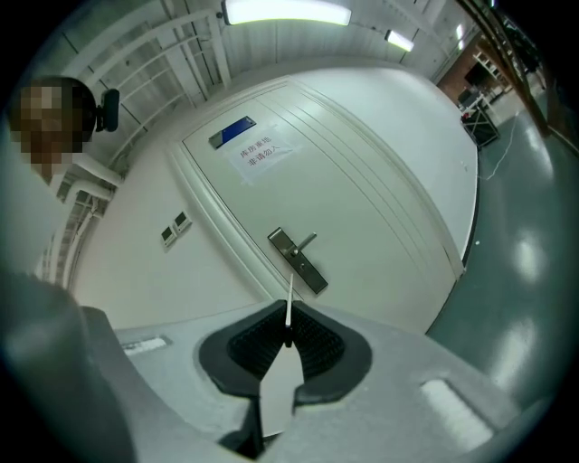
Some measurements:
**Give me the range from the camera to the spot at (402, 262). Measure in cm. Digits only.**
59.1

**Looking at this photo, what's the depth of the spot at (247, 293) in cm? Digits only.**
53.9

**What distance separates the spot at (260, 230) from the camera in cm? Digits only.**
58.7

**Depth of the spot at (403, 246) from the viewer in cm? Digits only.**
60.3

